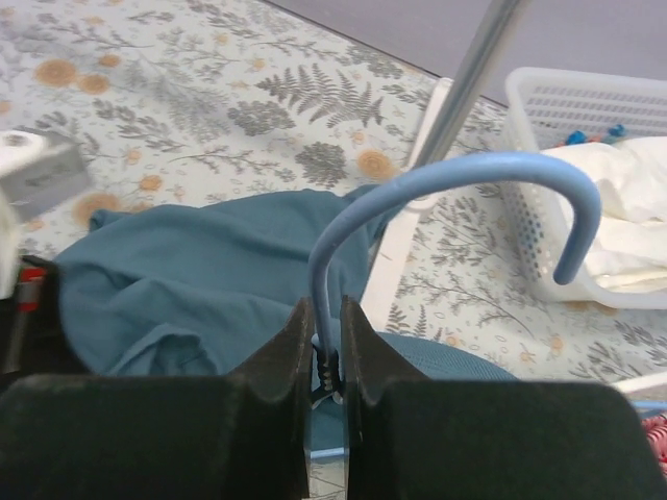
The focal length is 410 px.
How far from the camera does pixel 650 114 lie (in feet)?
1.602

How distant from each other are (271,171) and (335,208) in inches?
3.49

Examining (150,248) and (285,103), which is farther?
(285,103)

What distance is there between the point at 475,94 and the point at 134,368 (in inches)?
12.95

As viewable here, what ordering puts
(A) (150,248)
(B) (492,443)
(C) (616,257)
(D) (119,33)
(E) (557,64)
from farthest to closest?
(E) (557,64) → (D) (119,33) → (C) (616,257) → (A) (150,248) → (B) (492,443)

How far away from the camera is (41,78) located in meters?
0.430

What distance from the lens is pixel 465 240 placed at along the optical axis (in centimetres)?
45.0

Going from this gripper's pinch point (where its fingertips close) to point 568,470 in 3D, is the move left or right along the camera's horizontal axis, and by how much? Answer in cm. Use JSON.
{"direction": "right", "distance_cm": 1.8}

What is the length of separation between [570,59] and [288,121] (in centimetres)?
36.4

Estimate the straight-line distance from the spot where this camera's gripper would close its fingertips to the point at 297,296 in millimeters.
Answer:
218

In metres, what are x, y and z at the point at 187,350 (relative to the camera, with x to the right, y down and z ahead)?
(-0.113, 0.074, 0.315)

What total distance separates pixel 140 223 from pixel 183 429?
348 mm

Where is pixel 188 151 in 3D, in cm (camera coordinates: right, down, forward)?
(-15.3, -10.8, 42.8)

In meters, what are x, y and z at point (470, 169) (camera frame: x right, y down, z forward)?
(0.027, -0.017, 0.080)

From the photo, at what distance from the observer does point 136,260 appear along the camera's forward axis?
0.330m

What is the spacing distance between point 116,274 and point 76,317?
1.62 inches

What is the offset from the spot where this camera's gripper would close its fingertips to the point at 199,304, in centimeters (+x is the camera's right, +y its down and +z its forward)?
(-11.1, 2.3, 19.4)

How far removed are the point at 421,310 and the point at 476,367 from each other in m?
0.073

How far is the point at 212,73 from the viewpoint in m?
0.480

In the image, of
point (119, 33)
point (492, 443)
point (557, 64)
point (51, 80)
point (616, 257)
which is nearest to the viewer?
point (492, 443)

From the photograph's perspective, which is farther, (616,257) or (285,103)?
(285,103)

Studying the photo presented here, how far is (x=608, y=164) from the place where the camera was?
480 mm

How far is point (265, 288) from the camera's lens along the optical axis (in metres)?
0.364

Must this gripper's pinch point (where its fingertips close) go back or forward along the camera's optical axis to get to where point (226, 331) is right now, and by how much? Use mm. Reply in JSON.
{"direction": "forward", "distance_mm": 194}

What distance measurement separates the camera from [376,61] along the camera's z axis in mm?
544

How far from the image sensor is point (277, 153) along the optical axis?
0.449 meters
